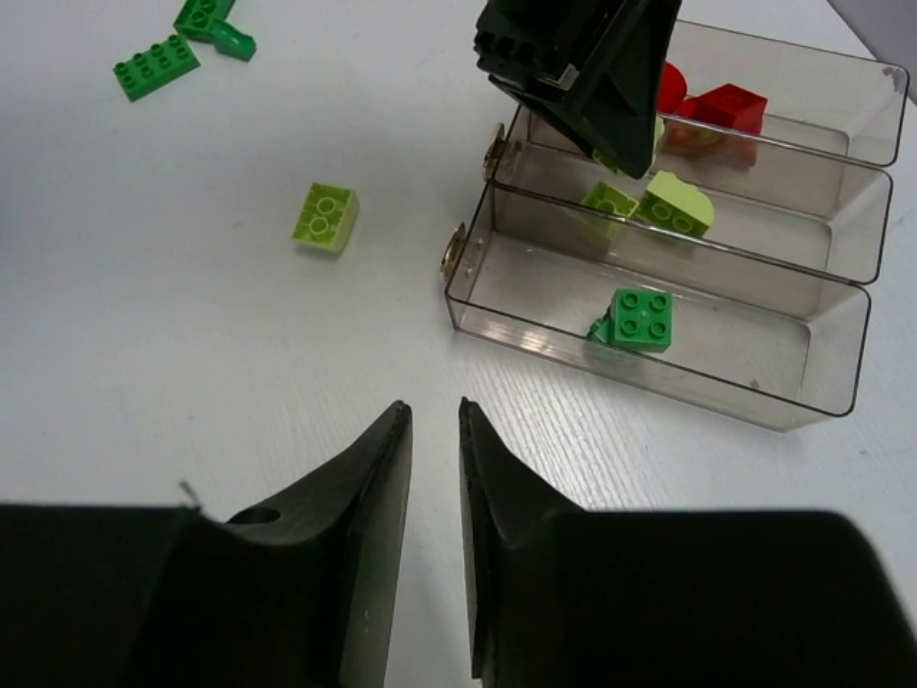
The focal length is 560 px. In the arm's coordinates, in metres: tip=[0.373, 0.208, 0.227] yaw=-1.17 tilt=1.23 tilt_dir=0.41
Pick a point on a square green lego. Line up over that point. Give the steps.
Square green lego: pixel (641, 314)
Where the gripper would land: (462, 493)
Gap right in the image ~ 0.103 m
Gap up in the image ~ 0.093 m
Image right, in the arm's axes = (cos(yaw), sin(yaw)) = (cos(-1.17), sin(-1.17)) = (0.390, -0.921)
Image up, in the arm's axes = (-sin(yaw), cos(yaw)) = (0.921, 0.390)
Move = gap right * image right + gap up * image up = 0.103 * (0.390, -0.921) + 0.093 * (0.921, 0.390) = (0.126, -0.059) m
Goal = tip + move = (0.373, 0.208) + (0.126, -0.059) = (0.499, 0.149) m
Length of the move = sqrt(0.126**2 + (-0.059)**2) = 0.139 m
Lined up before the move (within 0.02 m)? 0.139 >= 0.02, so no
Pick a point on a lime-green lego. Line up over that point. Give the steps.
Lime-green lego: pixel (333, 207)
Where the gripper would land: (462, 493)
Gap right in the image ~ -0.091 m
Gap up in the image ~ 0.195 m
Image right, in the arm's axes = (cos(yaw), sin(yaw)) = (cos(-1.17), sin(-1.17)) = (0.390, -0.921)
Image up, in the arm's axes = (-sin(yaw), cos(yaw)) = (0.921, 0.390)
Move = gap right * image right + gap up * image up = -0.091 * (0.390, -0.921) + 0.195 * (0.921, 0.390) = (0.144, 0.160) m
Goal = tip + move = (0.373, 0.208) + (0.144, 0.160) = (0.517, 0.368) m
Length of the move = sqrt(0.144**2 + 0.160**2) = 0.215 m
Lined up before the move (within 0.02 m)? 0.215 >= 0.02, so no
